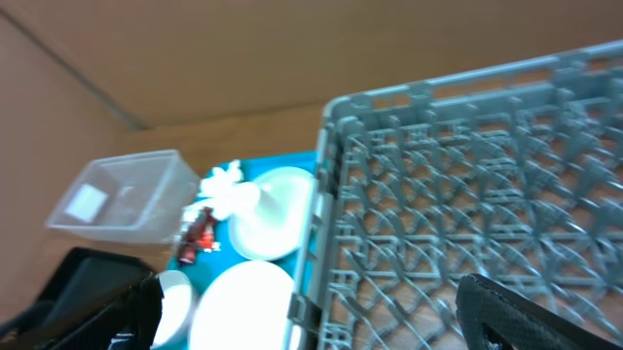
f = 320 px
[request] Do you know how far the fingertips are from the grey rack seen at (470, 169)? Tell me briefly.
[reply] Something like 44.1 cm.
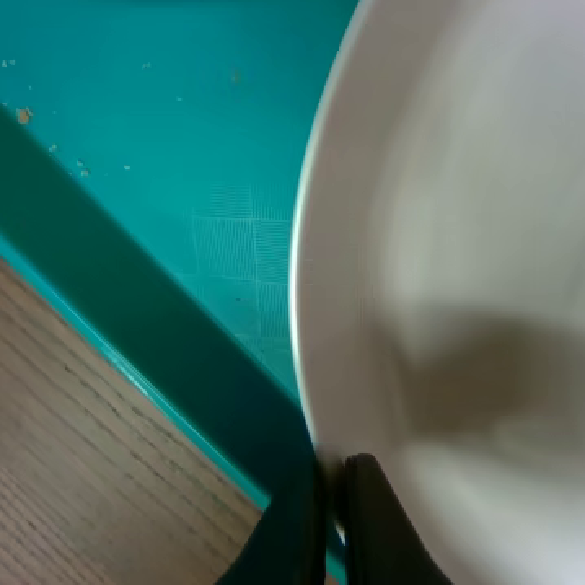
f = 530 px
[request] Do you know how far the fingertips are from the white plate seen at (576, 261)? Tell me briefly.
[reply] Something like 5.7 cm.
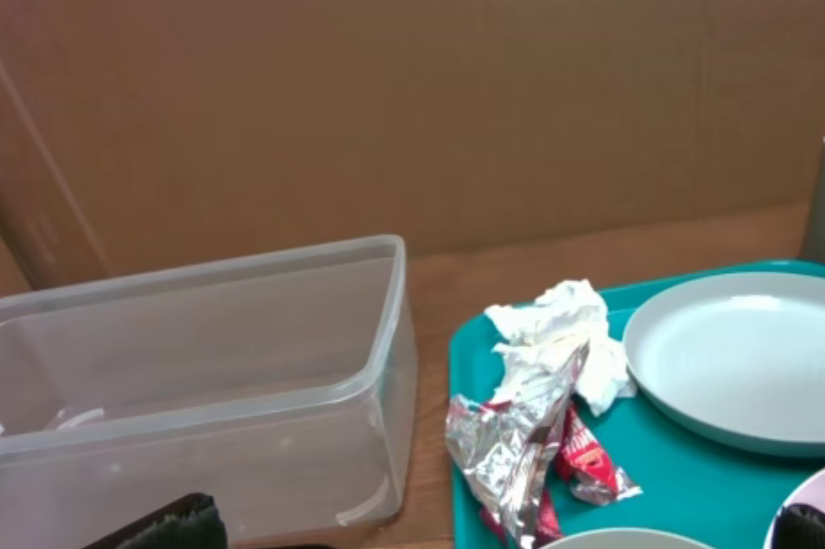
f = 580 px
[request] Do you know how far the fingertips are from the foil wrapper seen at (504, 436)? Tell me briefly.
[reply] Something like 19.5 cm.
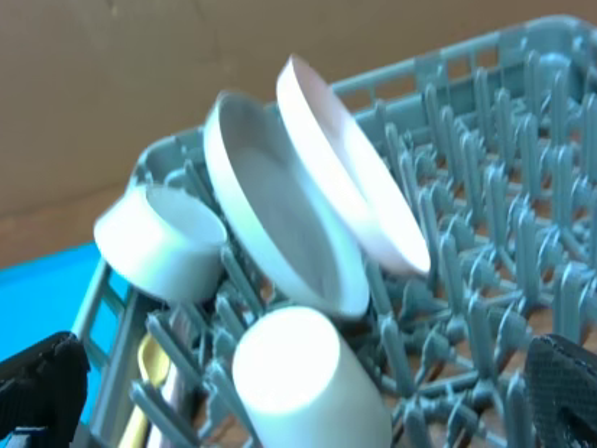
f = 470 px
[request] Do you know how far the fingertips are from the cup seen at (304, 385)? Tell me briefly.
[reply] Something like 13.3 cm.
